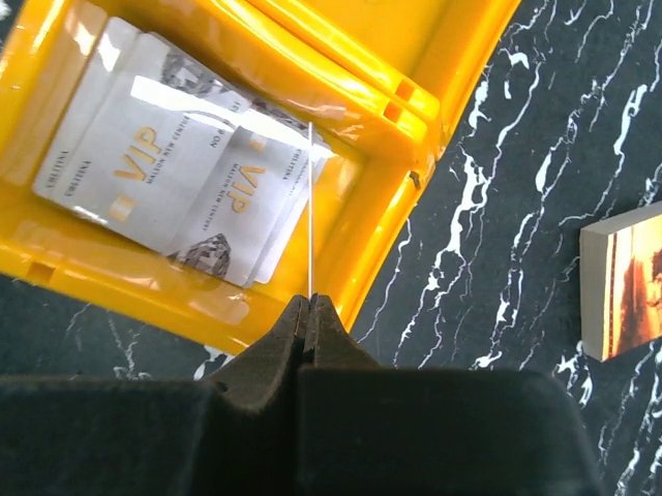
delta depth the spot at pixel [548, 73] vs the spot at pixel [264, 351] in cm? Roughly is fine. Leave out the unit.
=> 20
